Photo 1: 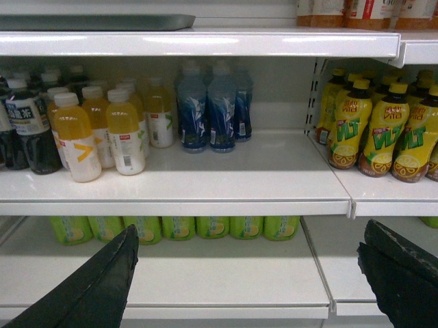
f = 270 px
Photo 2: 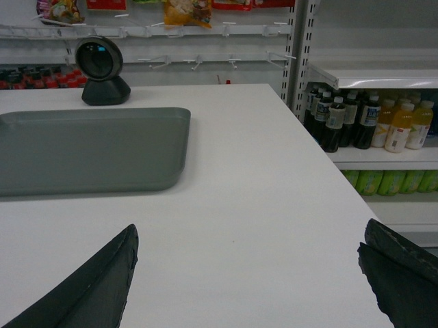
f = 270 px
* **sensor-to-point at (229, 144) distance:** 17.1 inches.
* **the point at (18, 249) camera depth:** 9.8 inches.
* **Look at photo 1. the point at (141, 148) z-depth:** 24.2 inches.
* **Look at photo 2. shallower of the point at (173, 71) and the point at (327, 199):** The point at (327, 199).
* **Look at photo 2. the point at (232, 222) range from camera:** 10.9 inches.
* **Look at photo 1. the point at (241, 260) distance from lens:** 29.4 inches.
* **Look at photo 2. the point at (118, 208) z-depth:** 11.7 inches.
